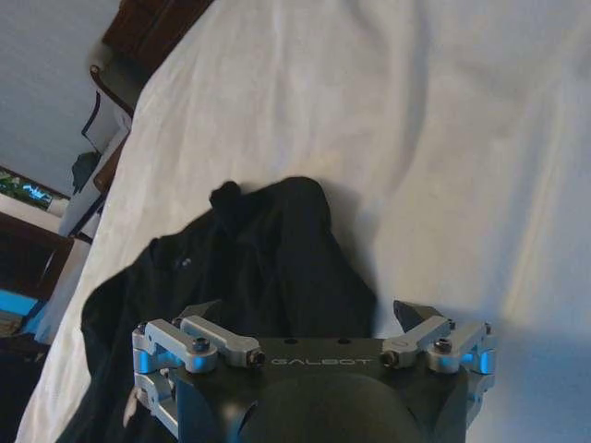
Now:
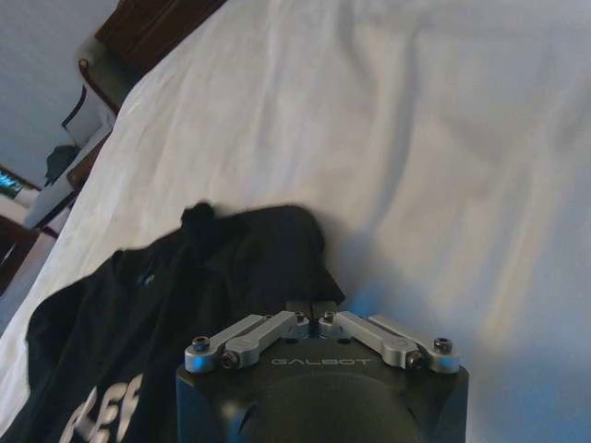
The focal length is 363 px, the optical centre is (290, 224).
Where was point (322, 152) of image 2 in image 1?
[339, 118]
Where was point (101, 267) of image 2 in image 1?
[139, 256]
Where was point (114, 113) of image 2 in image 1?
[130, 115]
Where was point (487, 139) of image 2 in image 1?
[505, 79]
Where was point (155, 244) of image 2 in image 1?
[188, 227]
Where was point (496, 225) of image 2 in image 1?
[521, 160]
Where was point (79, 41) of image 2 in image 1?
[88, 47]
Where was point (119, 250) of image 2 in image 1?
[155, 238]
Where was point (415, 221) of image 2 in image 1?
[438, 169]
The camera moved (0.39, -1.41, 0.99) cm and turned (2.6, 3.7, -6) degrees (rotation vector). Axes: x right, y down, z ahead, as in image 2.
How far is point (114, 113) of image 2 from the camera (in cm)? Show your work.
In image 1: (130, 115)
Lens distortion: small
With the camera's turn undone = (130, 115) rotated by (-2.6, -3.7, 6) degrees = (115, 112)
Disparity in x = 115 - 114 = 1 px, too small to triangulate
Depth by eye ≈ 268.6 cm
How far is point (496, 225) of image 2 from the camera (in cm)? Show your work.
In image 1: (521, 160)
Lens distortion: small
With the camera's turn undone = (521, 160) rotated by (-2.6, -3.7, 6) degrees = (493, 201)
Disparity in y = 201 - 225 = -24 px
Pixels from centre = 201 - 224 = -23 px
Depth = (focal length × move down - pixels from centre × move ahead) / disparity = (363 × (-1.41) - (-23) × 0.99) / (-24) = (-511.83 - (-22.77)) / (-24) = -489.06 / (-24) = 20.4 cm
